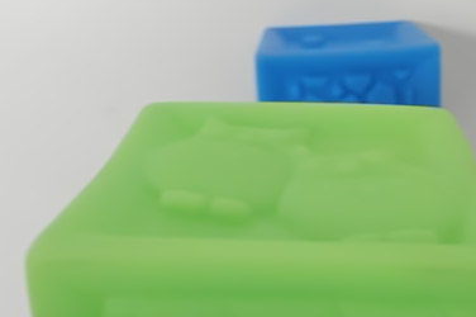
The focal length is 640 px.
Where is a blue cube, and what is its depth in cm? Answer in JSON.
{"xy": [353, 62], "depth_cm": 18.5}
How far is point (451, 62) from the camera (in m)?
0.236
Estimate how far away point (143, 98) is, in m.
0.240
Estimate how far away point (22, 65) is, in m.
0.237
